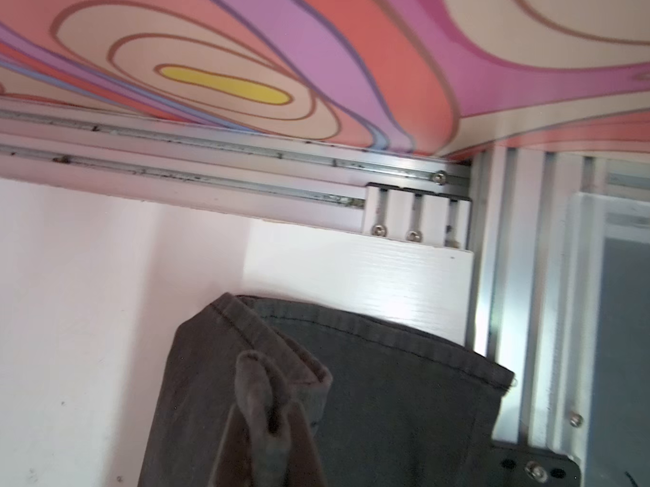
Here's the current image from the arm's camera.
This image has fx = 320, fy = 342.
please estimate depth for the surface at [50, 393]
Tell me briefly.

Approximately 0.232 m.

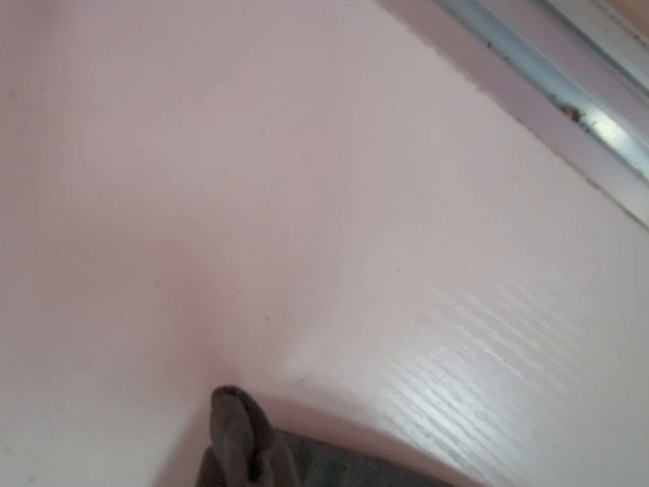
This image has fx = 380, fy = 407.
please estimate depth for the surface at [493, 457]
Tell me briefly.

Approximately 0.125 m.

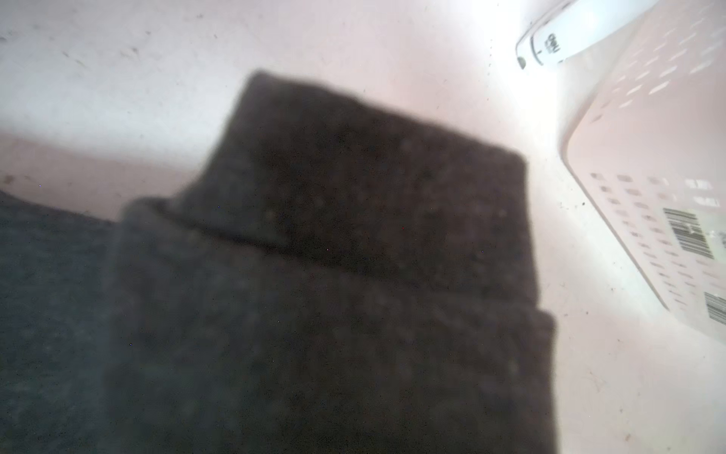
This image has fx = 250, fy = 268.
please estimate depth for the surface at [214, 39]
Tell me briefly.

Approximately 0.108 m.

